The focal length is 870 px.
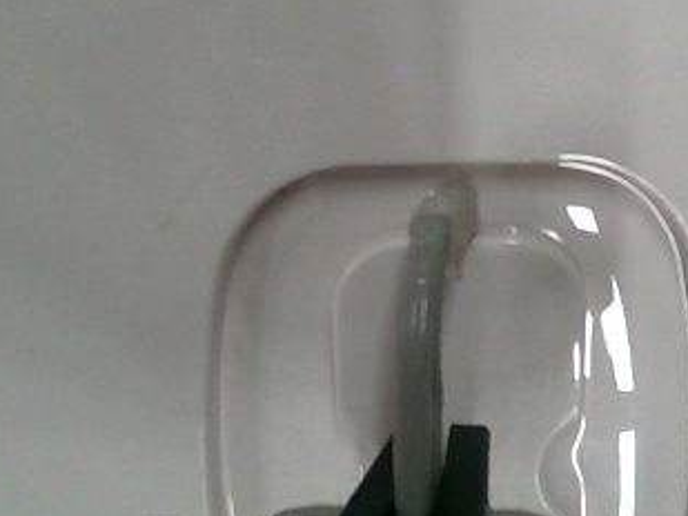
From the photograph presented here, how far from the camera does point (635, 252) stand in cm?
19.6

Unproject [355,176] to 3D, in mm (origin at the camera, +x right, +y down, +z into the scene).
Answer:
(3, -19, 199)

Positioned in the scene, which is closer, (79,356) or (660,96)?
(660,96)

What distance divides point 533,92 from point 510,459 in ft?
0.283

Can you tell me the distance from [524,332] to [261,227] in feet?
0.214

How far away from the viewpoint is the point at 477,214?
196mm

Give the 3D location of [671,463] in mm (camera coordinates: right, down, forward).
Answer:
(80, 51, 205)

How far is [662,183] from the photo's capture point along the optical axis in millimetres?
191

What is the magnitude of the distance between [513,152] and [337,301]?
0.174 feet

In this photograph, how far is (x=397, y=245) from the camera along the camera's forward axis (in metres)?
0.197

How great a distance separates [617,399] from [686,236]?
43mm

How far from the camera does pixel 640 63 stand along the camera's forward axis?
0.183 meters

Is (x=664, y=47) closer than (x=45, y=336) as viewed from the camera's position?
Yes

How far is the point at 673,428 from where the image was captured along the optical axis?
20.3 cm

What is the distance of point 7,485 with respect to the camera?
21.9cm

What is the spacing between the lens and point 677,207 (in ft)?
0.627

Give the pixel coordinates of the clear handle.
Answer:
[428, 283]
